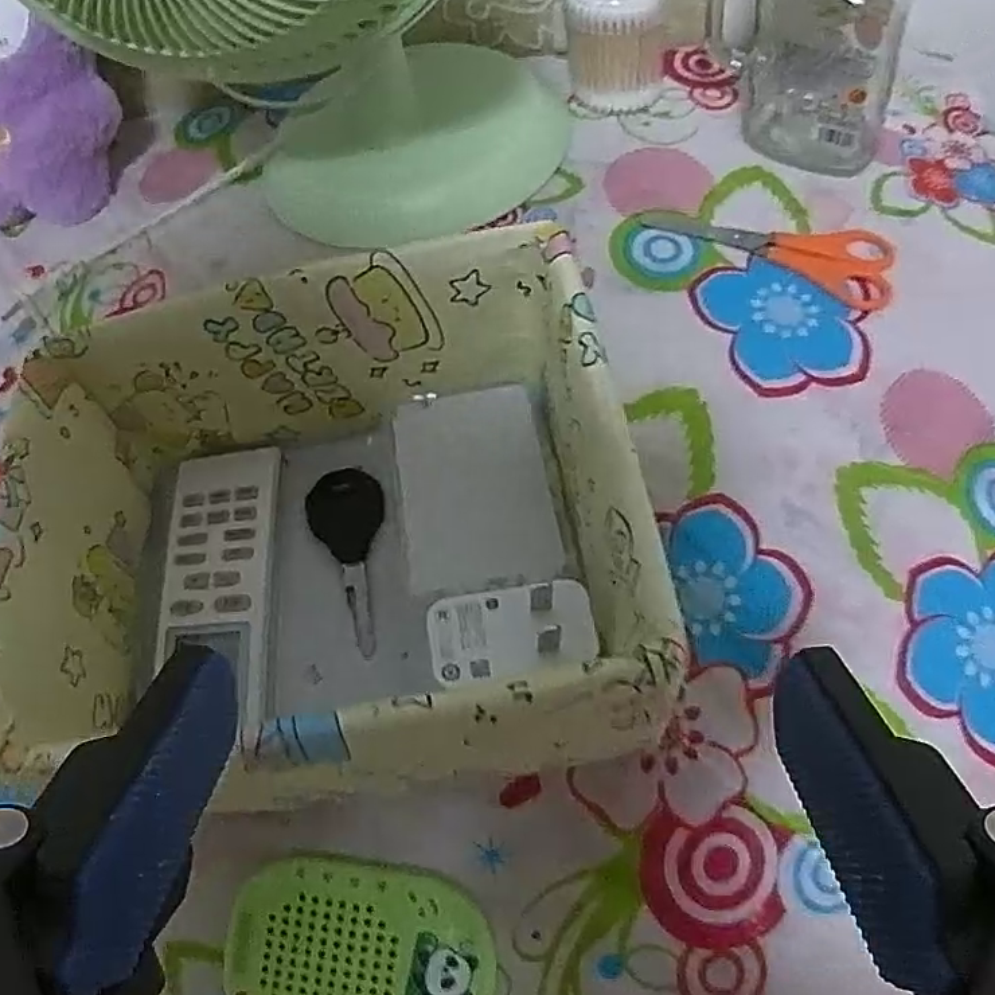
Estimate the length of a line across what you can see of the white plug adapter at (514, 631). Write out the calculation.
True size ≈ 4.6 cm
Edges: (429, 647), (592, 618)
Apparent size = √((592 − 429)² + (647 − 618)²) = 166 px
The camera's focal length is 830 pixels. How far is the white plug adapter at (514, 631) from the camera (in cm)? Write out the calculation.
Distance from the camera = focal length × true size / apparent size = 830 × 4.6 / 166 = 23.0 cm
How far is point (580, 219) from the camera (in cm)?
40.0
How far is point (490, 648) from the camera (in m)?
0.23
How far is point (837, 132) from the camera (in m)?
0.37
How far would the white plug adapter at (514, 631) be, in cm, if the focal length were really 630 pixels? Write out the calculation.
Distance from the camera = focal length × true size / apparent size = 630 × 4.6 / 166 = 17.5 cm
